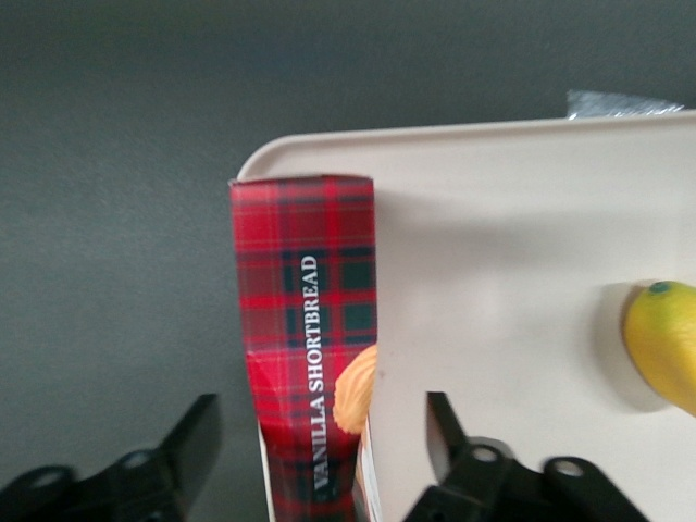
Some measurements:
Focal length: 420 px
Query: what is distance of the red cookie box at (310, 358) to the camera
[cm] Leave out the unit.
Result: 11.6
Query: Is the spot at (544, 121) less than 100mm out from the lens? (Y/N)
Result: N
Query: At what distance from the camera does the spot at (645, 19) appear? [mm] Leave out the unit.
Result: 225
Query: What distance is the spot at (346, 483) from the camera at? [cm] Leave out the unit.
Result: 12.4
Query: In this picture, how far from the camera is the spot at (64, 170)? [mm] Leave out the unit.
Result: 207
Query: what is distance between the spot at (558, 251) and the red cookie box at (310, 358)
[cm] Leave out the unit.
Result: 17.7
